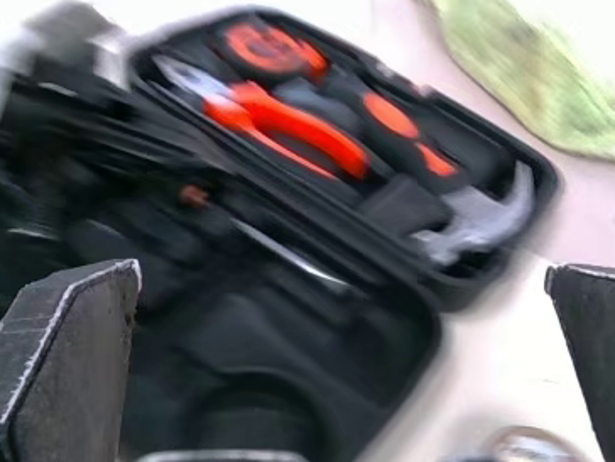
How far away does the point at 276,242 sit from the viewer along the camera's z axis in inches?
10.97

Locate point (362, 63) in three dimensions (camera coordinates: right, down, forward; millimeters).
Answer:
(32, -97, 392)

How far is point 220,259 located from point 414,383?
0.091 m

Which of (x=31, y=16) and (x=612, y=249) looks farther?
(x=612, y=249)

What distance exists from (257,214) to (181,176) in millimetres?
37

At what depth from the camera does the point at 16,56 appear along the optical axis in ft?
0.848

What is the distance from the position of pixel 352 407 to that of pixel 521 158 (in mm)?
186

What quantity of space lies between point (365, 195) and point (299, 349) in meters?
0.098

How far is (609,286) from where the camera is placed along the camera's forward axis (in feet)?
0.274

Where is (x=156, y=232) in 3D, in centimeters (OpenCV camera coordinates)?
(-6.2, 0.1, 27.3)

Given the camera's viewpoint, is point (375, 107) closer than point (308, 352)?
No

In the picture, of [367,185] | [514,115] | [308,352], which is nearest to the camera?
[308,352]

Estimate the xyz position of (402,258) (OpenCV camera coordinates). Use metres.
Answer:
(0.040, 0.011, 0.276)

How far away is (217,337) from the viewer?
0.790 ft

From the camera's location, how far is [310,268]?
273 mm

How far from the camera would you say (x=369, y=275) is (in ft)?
0.895

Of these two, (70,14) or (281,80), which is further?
(281,80)

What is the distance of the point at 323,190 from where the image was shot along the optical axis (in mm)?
300

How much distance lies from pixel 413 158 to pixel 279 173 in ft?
0.234

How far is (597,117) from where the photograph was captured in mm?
390

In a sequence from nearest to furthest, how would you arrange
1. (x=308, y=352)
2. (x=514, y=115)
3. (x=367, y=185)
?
(x=308, y=352)
(x=367, y=185)
(x=514, y=115)

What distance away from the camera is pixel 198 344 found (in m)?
0.239

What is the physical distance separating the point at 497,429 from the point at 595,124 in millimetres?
220
